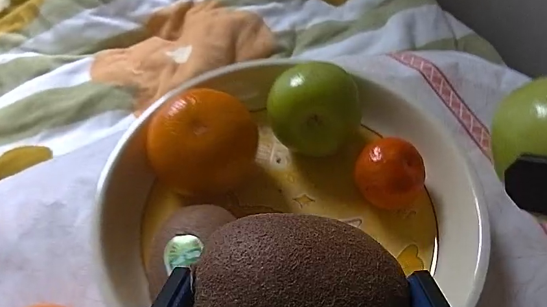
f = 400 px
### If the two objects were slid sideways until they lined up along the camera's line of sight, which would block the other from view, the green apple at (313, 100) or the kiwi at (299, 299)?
The kiwi

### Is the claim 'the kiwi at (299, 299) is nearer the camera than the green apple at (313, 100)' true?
Yes

